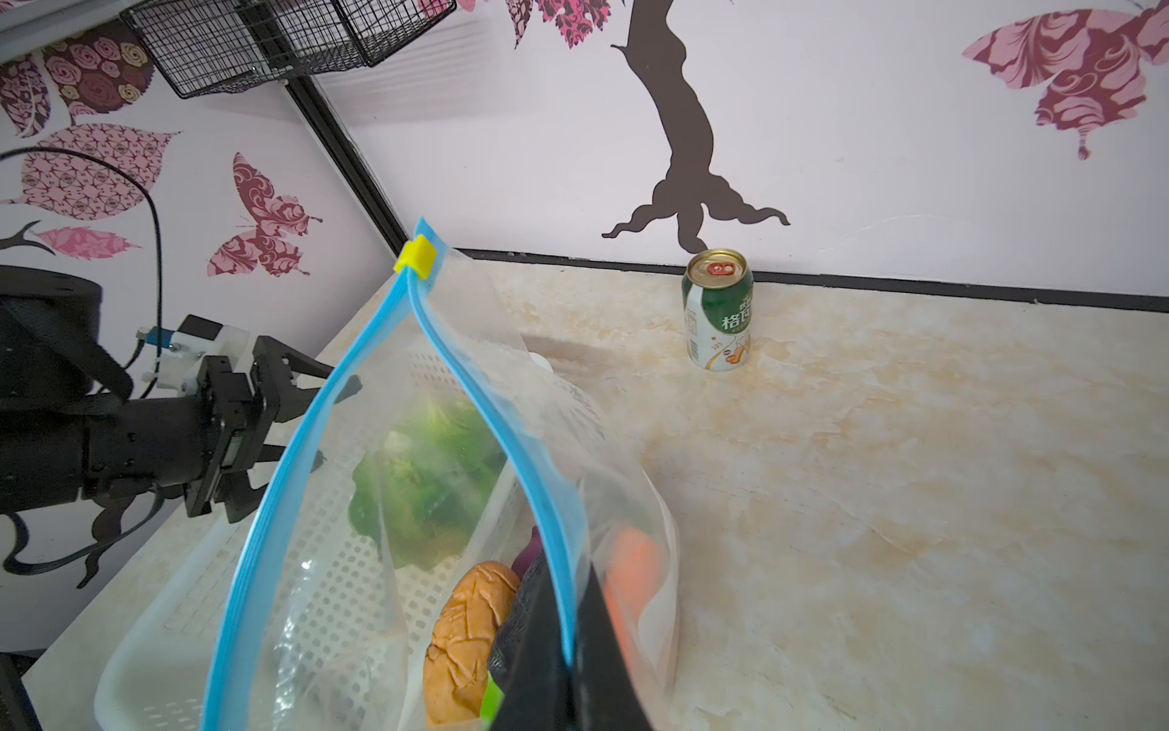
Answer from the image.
the green-and-white can located at (716, 282) depth (inches):
15
the green-and-white can located at (716, 282) actual length (inches):
5
